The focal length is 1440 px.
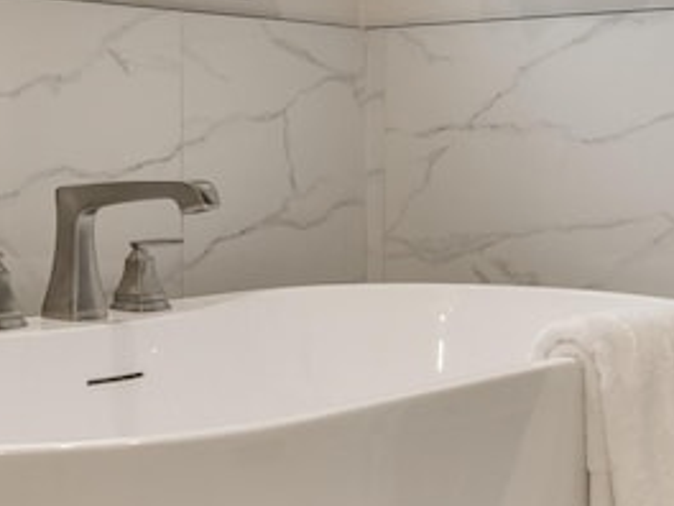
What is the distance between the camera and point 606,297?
6.90 feet

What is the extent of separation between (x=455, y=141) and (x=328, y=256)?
311 millimetres

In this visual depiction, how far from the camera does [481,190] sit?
2551 mm

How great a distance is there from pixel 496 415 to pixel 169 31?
1.03 meters

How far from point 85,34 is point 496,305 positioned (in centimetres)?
74

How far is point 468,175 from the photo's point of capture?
2.56 m

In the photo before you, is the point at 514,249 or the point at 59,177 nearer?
the point at 59,177

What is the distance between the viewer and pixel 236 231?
243 cm

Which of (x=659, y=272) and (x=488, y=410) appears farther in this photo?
(x=659, y=272)

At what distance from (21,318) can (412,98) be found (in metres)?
1.01

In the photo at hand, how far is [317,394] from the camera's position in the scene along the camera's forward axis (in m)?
2.23

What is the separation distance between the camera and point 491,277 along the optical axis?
101 inches

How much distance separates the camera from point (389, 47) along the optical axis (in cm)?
267

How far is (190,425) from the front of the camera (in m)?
2.03

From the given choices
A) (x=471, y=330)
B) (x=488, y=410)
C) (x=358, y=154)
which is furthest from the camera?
(x=358, y=154)

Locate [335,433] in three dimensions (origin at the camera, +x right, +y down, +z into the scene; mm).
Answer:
(-2, 163, 1319)

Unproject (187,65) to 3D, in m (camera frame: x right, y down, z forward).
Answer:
(-0.24, -0.30, 2.31)

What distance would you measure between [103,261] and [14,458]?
1076 mm

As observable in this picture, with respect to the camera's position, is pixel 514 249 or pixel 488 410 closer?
pixel 488 410

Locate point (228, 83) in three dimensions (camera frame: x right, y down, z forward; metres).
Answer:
(-0.18, -0.28, 2.39)

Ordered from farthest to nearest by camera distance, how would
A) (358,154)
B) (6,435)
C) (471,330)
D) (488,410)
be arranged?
(358,154) → (471,330) → (6,435) → (488,410)

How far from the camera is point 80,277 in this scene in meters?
1.96

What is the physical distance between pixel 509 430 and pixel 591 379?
0.46ft
